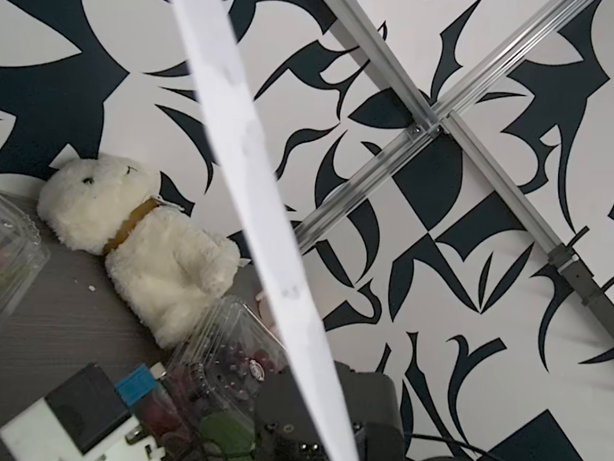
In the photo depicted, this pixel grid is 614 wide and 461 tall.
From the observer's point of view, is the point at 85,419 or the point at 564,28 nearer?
the point at 85,419

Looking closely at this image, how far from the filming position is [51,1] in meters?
0.524

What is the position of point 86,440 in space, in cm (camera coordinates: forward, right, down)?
(24.4, -9.6, 8.6)

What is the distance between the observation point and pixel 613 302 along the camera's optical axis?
0.757 metres

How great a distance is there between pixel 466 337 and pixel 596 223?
0.268 metres

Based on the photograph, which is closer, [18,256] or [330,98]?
[18,256]

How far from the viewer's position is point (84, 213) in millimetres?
602

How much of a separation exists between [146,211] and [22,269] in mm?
215

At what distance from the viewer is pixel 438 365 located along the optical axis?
874mm

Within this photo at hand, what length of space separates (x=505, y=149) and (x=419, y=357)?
37.0cm

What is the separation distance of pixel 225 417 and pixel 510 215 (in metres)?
0.573

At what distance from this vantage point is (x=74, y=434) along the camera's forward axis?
24.4 cm

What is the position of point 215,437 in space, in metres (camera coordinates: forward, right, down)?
(0.529, -0.086, 0.188)

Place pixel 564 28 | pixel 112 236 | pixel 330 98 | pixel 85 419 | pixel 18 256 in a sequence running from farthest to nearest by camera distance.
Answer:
pixel 564 28 > pixel 330 98 > pixel 112 236 > pixel 18 256 > pixel 85 419

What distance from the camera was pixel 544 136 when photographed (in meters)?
0.866

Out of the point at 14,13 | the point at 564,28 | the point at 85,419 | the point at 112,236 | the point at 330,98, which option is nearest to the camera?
the point at 85,419

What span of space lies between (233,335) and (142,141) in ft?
0.873

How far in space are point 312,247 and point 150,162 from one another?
402mm

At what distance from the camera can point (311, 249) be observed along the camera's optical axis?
3.447 feet

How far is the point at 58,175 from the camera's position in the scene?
0.631 meters

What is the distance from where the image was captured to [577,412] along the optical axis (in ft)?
2.474

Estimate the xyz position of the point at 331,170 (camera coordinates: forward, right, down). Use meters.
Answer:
(0.967, 0.051, -0.104)
